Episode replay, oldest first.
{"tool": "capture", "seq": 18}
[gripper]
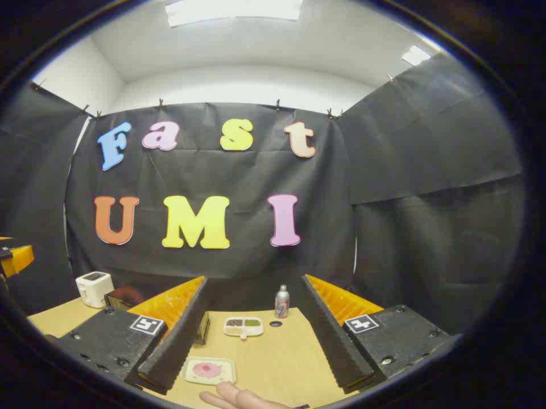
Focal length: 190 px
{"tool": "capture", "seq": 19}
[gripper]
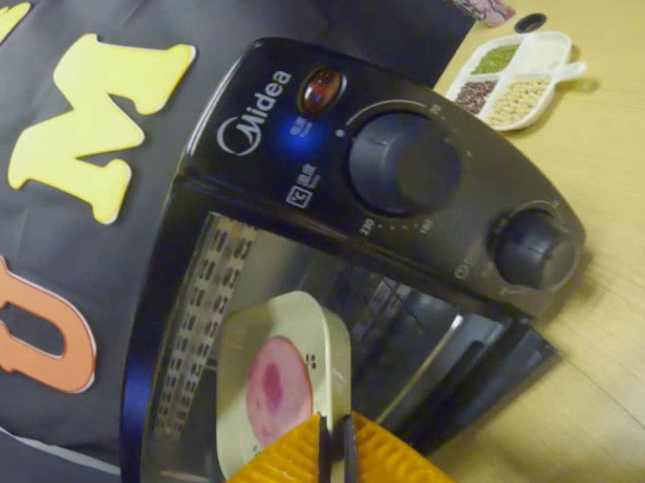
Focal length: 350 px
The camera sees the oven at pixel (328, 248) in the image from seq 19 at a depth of 11.7 centimeters.
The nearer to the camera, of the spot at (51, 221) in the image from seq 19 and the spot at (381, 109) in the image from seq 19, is the spot at (381, 109) in the image from seq 19.
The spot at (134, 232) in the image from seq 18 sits 77.0 centimeters from the camera.
